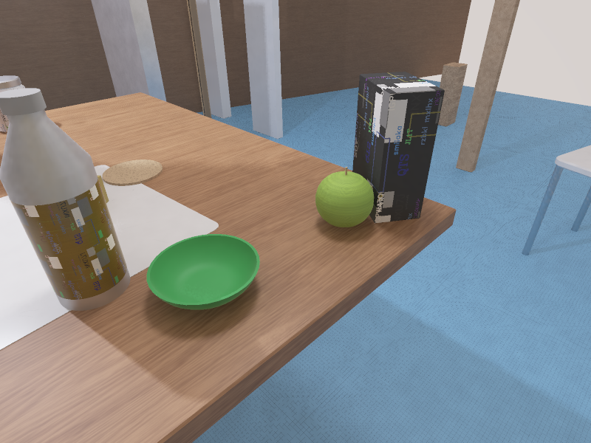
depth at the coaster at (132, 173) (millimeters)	622
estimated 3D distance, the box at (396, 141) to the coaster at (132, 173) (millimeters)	429
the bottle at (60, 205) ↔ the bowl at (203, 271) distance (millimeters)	152
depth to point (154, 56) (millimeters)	1673
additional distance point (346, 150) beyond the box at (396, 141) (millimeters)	2312
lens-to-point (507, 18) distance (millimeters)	1952
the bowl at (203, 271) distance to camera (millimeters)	409
